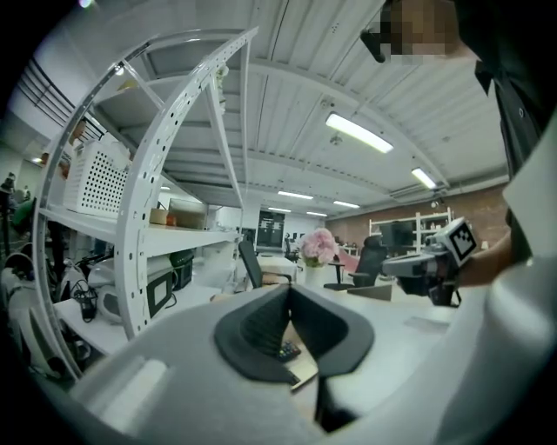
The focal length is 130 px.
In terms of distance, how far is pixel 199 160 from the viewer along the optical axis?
0.673m

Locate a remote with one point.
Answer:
[288, 350]

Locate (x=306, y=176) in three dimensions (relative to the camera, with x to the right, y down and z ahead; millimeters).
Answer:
(604, -1312, 3710)

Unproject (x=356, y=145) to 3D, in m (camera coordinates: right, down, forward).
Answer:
(1.387, -1.489, 2.209)

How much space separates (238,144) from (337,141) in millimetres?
1437

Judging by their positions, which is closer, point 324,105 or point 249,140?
point 324,105

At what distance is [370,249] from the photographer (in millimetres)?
1515

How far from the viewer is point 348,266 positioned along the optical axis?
116.53 inches

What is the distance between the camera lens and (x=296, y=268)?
176.6 cm

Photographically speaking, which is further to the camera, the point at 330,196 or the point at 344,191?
the point at 330,196

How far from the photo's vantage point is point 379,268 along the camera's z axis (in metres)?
1.208

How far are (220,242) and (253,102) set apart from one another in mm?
2026

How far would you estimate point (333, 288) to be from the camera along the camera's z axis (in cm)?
148.2

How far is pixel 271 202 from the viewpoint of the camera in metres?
5.043

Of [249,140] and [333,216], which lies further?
[333,216]

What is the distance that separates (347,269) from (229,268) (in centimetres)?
275.9

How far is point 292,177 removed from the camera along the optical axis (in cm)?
392.5

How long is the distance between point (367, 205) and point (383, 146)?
11.982 feet
